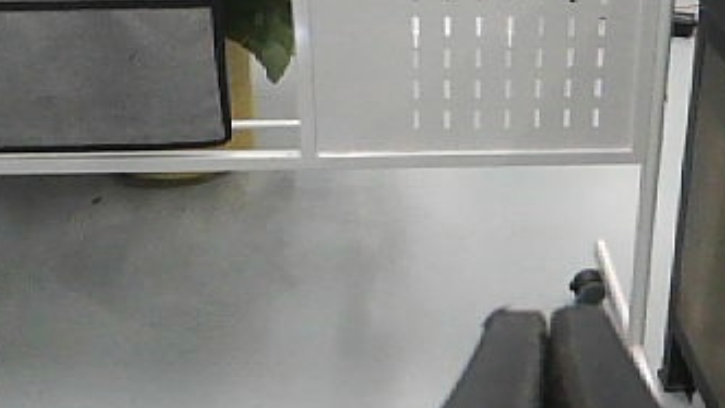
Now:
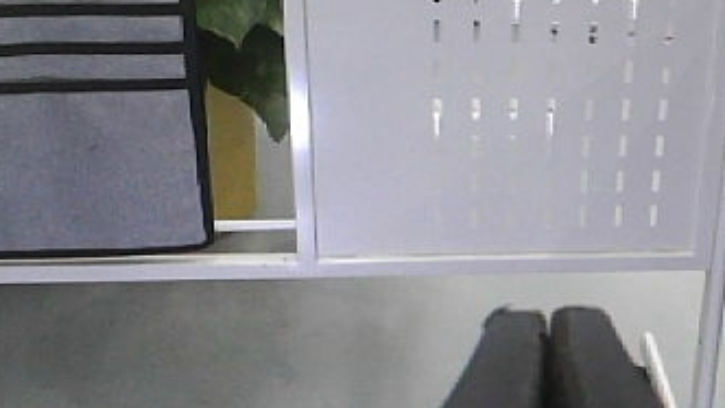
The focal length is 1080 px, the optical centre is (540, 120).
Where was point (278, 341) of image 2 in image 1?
[277, 257]
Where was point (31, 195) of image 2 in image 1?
[80, 97]
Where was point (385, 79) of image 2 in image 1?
[372, 0]
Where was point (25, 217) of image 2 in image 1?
[74, 116]
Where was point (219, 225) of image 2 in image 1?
[236, 124]
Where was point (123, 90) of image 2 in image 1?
[157, 7]
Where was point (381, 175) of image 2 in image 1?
[369, 82]
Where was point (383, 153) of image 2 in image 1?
[371, 64]
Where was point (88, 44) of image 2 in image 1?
out of view
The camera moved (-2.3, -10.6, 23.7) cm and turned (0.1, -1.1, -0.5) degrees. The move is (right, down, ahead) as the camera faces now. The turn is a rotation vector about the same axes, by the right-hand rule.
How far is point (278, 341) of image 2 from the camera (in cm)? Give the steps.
Same point in image 1: (277, 257)
Lens distortion: small
Corrected for the turn = (277, 257) rotated by (-0.1, 1.1, 0.5) degrees = (298, 256)
Shift in y = 256 - 341 = -85 px
Pixels from centre = 256 - 120 = 136 px
Depth = (focal length * move down - pixels from centre * move ahead) / shift = (1080 * (-10.6) - 136 * 23.7) / (-85) = (-11448 - 3223.2) / (-85) = -14671.2 / (-85) = 172.6 cm
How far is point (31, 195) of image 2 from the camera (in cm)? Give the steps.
Same point in image 1: (80, 97)
Lens distortion: small
Corrected for the turn = (80, 97) rotated by (-0.1, 1.1, 0.5) degrees = (105, 95)
Shift in y = 95 - 195 = -100 px
Pixels from centre = 95 - 120 = -25 px
Depth = (focal length * move down - pixels from centre * move ahead) / shift = (1080 * (-10.6) - (-25) * 23.7) / (-100) = (-11448 - (-592.5)) / (-100) = -10855.5 / (-100) = 108.6 cm
